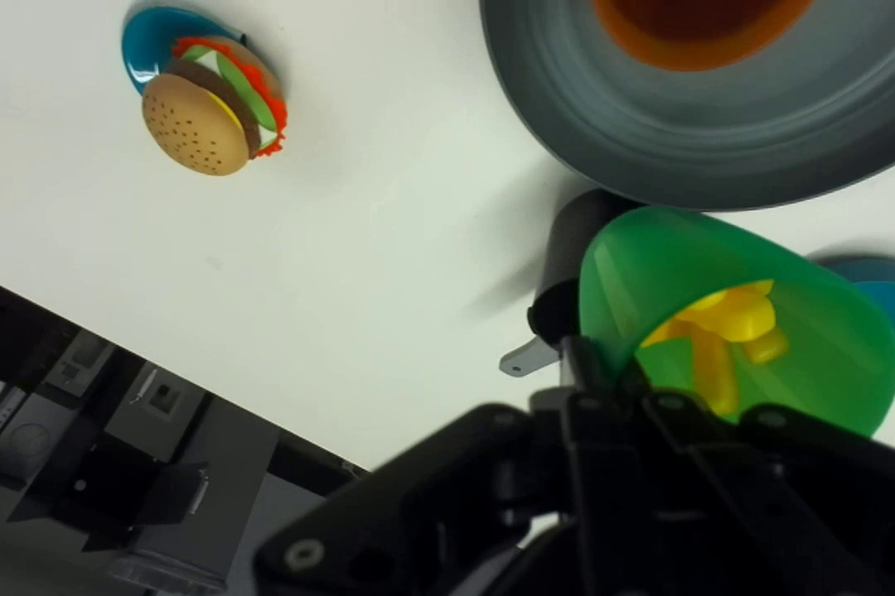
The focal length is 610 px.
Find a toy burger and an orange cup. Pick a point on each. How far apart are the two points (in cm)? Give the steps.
Toy burger: at (214, 106), depth ≈ 33.7 cm
Orange cup: at (678, 34), depth ≈ 24.0 cm
Difference in the image plane ≈ 22.5 cm
Depth difference = 33.7 − 24.0 = 9.7 cm
Distance = √(difference in the image plane² + depth difference²) = √(22.5² + 9.7²) = 24.5 cm
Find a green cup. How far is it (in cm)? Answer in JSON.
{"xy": [666, 255], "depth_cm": 16.2}
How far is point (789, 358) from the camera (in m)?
0.19
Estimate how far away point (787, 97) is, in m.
0.33
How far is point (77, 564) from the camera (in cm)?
213.7
